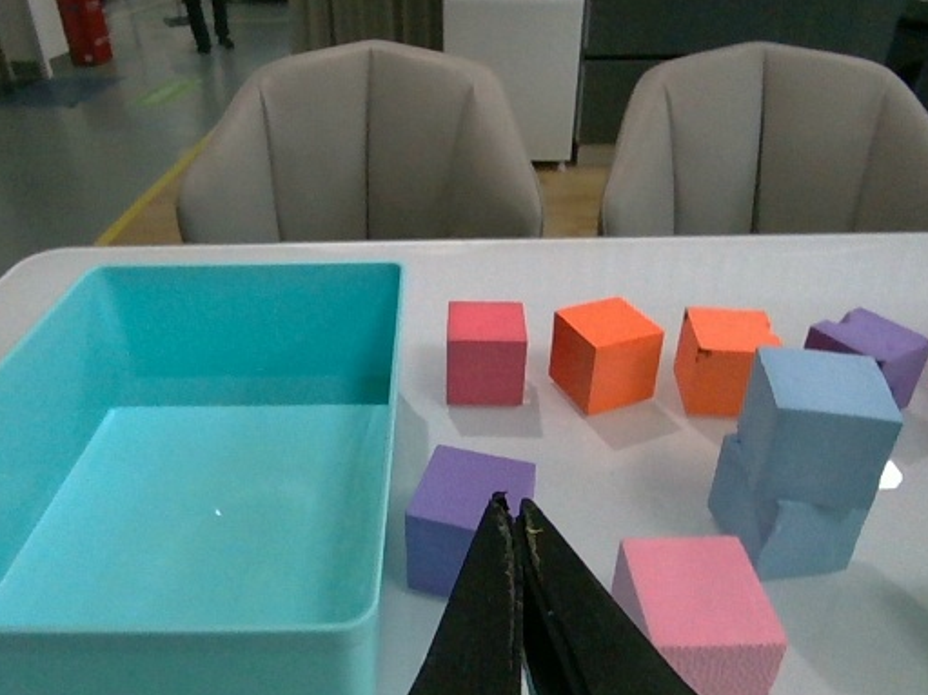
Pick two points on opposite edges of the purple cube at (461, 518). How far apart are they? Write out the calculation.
Actual size ~ 8.2 cm
Opposite edges: (428, 591), (491, 457)
Apparent size = sqrt((491 - 428)**2 + (591 - 457)**2) = 148 px
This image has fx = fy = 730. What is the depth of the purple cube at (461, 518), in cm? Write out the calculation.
Depth = focal length * actual size / apparent size = 730 * 8.2 / 148 = 40.4 cm
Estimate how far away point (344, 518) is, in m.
0.458
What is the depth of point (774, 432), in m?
0.364
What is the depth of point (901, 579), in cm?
41.1
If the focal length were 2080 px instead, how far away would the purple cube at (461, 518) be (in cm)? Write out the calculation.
Depth = focal length * actual size / apparent size = 2080 * 8.2 / 148 = 115.2 cm
